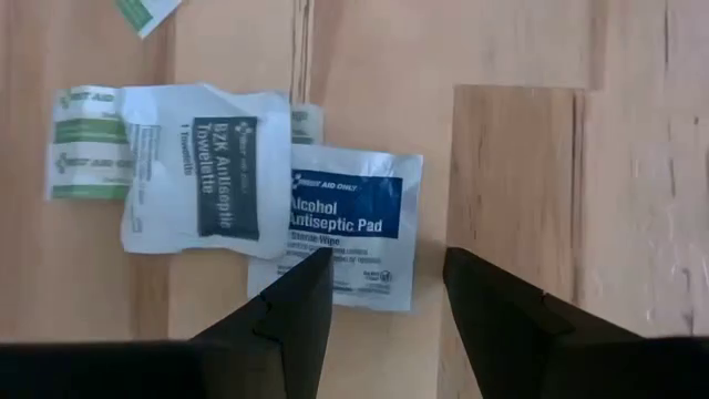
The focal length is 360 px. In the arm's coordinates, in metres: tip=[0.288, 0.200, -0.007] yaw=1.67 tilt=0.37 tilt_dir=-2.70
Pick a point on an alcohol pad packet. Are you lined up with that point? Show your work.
Alcohol pad packet: pixel (353, 222)
Going straight down, the gripper lands at: (396, 260)
Error right in the image ~ -0.012 m
Error up in the image ~ 0.012 m
Image right, in the arm's axes = (cos(yaw), sin(yaw)) = (cos(1.67), sin(1.67)) = (-0.099, 0.995)
Image up, in the arm's axes = (-sin(yaw), cos(yaw)) = (-0.995, -0.099)
Move = error right * image right + error up * image up = -0.012 * (-0.099, 0.995) + 0.012 * (-0.995, -0.099) = (-0.011, -0.013) m
New position = tip + move = (0.288, 0.200) + (-0.011, -0.013) = (0.277, 0.187) m
Distance to move = sqrt((-0.011)**2 + (-0.013)**2) = 0.017 m
Lined up (within 0.02 m)? 0.017 < 0.02, so yes
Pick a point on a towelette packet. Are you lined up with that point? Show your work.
Towelette packet: pixel (205, 172)
Going straight down, the gripper lands at: (396, 260)
Error right in the image ~ -0.055 m
Error up in the image ~ 0.027 m
Image right, in the arm's axes = (cos(yaw), sin(yaw)) = (cos(1.67), sin(1.67)) = (-0.099, 0.995)
Image up, in the arm's axes = (-sin(yaw), cos(yaw)) = (-0.995, -0.099)
Move = error right * image right + error up * image up = -0.055 * (-0.099, 0.995) + 0.027 * (-0.995, -0.099) = (-0.021, -0.057) m
New position = tip + move = (0.288, 0.200) + (-0.021, -0.057) = (0.267, 0.143) m
Distance to move = sqrt((-0.021)**2 + (-0.057)**2) = 0.061 m
Lined up (within 0.02 m)? 0.061 >= 0.02, so no
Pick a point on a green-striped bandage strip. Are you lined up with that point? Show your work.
Green-striped bandage strip: pixel (90, 144)
Going straight down, the gripper lands at: (396, 260)
Error right in the image ~ -0.092 m
Error up in the image ~ 0.035 m
Image right, in the arm's axes = (cos(yaw), sin(yaw)) = (cos(1.67), sin(1.67)) = (-0.099, 0.995)
Image up, in the arm's axes = (-sin(yaw), cos(yaw)) = (-0.995, -0.099)
Move = error right * image right + error up * image up = -0.092 * (-0.099, 0.995) + 0.035 * (-0.995, -0.099) = (-0.026, -0.095) m
New position = tip + move = (0.288, 0.200) + (-0.026, -0.095) = (0.262, 0.105) m
Distance to move = sqrt((-0.026)**2 + (-0.095)**2) = 0.098 m
Lined up (within 0.02 m)? 0.098 >= 0.02, so no
